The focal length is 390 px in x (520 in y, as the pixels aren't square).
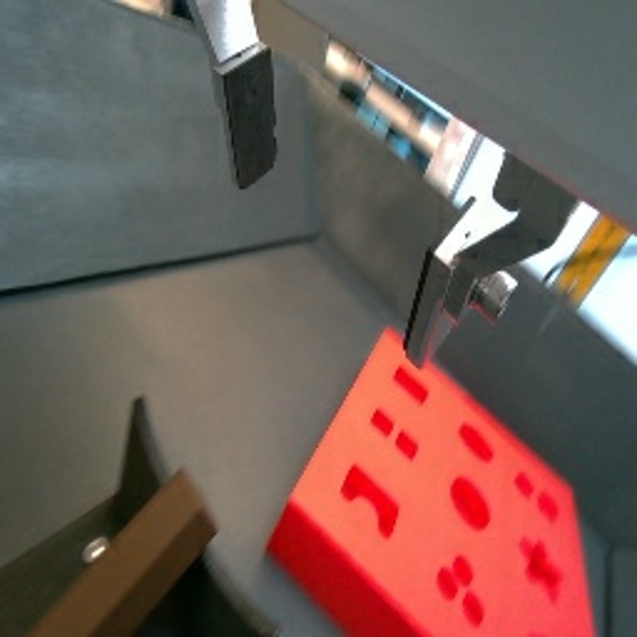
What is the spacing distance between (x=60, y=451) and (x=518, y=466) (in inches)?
15.81

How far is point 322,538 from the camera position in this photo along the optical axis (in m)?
0.25

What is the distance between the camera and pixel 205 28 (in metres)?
0.13

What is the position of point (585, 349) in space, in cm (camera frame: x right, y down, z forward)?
(32.9, 2.8, 46.1)

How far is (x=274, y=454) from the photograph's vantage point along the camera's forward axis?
0.33 meters

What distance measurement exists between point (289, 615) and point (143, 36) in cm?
44.3

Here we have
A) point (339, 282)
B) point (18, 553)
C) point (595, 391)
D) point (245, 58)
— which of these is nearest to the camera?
point (245, 58)

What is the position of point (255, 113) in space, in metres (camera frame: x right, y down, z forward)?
(-0.022, -0.060, 0.150)

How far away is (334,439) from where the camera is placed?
0.30m

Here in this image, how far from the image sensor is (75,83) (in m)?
0.36

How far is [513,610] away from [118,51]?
0.51 m

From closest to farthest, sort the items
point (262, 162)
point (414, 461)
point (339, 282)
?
point (262, 162) < point (414, 461) < point (339, 282)

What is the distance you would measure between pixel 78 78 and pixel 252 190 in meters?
0.22

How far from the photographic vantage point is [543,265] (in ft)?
1.92

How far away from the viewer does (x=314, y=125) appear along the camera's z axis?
62.9cm

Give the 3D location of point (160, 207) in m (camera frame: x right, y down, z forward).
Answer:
(-0.162, -0.089, 0.415)

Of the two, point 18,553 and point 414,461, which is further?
point 414,461

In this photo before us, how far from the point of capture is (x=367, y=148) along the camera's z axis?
1.927 ft

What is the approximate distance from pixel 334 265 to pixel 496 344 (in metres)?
0.24

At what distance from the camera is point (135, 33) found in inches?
16.14

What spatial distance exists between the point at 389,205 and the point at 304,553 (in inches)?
16.40

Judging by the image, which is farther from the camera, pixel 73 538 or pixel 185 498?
pixel 73 538

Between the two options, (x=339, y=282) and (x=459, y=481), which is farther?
(x=339, y=282)
